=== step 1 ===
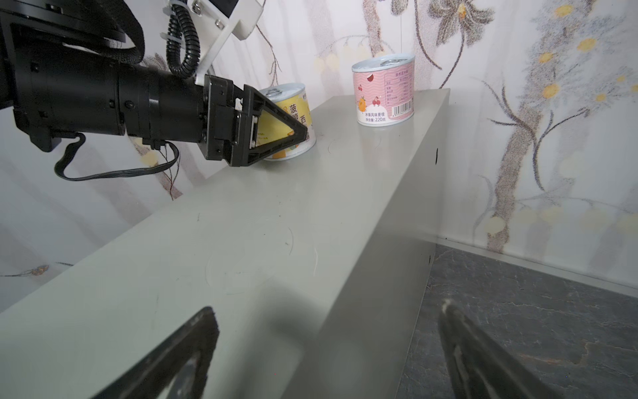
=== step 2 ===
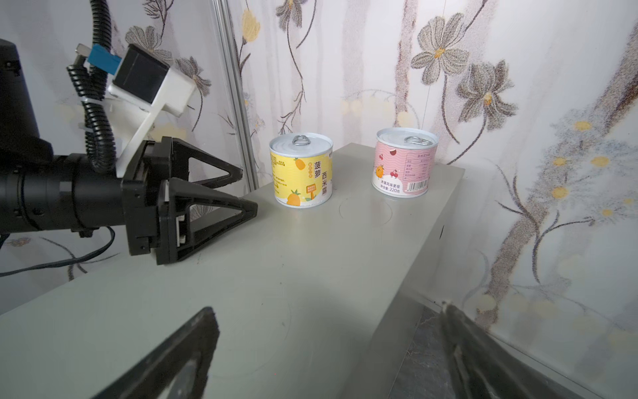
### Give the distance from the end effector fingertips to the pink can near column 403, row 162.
Approximately 0.206 m.

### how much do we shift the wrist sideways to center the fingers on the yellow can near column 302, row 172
0.024 m left.

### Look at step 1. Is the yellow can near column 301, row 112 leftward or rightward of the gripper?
Left.

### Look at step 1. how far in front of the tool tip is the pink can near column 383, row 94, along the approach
Approximately 0.217 m.

